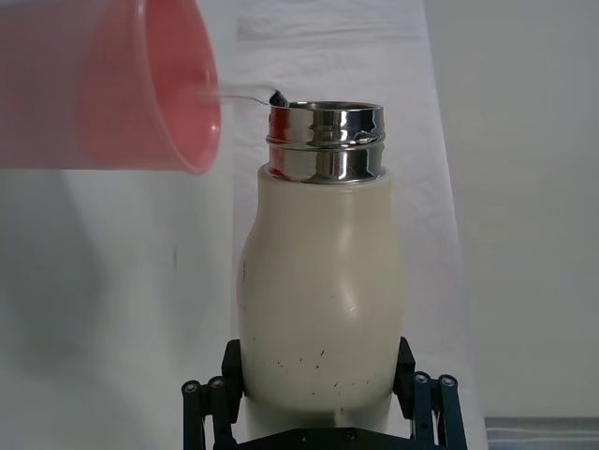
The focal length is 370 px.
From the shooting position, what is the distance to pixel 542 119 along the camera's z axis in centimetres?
73.5

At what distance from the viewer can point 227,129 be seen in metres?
0.497

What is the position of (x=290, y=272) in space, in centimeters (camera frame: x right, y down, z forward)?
(-0.4, 1.3, 12.1)

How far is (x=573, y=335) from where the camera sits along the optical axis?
66.7 centimetres

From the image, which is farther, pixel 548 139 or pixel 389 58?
pixel 548 139

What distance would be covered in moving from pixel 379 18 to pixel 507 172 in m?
0.389

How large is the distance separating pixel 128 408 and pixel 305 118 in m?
0.210

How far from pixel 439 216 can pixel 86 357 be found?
0.463 meters

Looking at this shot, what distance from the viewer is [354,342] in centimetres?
12.6

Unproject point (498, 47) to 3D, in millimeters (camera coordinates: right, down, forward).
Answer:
(404, -379, 754)

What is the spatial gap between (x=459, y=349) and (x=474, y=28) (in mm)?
665

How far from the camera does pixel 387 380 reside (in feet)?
0.474

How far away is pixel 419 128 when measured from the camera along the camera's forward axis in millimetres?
563

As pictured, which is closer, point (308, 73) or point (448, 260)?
point (448, 260)

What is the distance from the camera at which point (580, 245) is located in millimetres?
698

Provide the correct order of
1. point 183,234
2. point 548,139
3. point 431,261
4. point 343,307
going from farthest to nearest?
point 548,139 → point 431,261 → point 183,234 → point 343,307

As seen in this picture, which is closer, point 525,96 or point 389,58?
point 389,58

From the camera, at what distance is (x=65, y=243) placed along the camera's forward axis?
0.587ft

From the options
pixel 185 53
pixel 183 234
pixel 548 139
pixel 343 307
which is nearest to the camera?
pixel 343 307

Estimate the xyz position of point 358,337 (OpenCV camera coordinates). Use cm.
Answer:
(1.9, 3.6, 12.6)

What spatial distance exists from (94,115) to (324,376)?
0.113 m

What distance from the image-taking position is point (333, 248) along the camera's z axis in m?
0.118

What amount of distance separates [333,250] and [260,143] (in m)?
0.485
